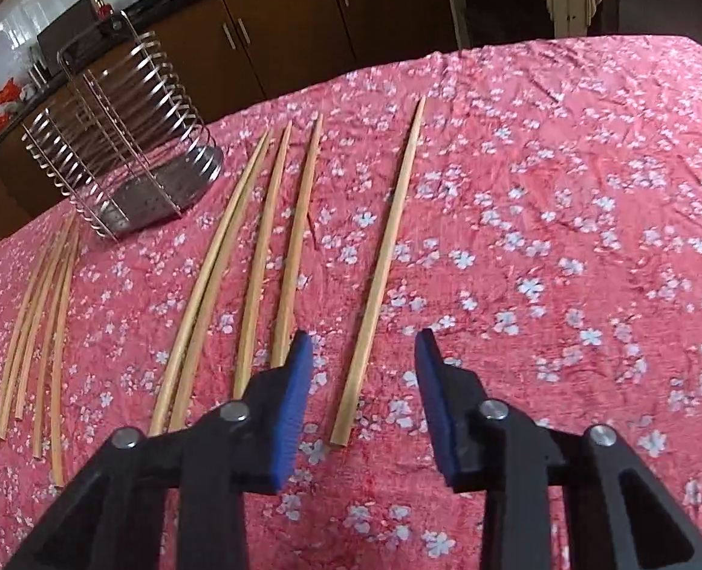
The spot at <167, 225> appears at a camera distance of 268 millimetres.
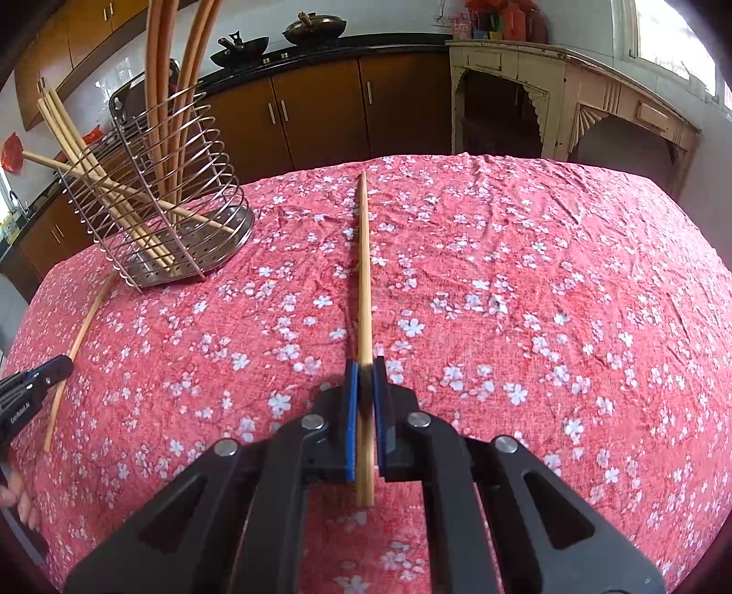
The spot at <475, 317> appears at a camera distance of 143 millimetres.
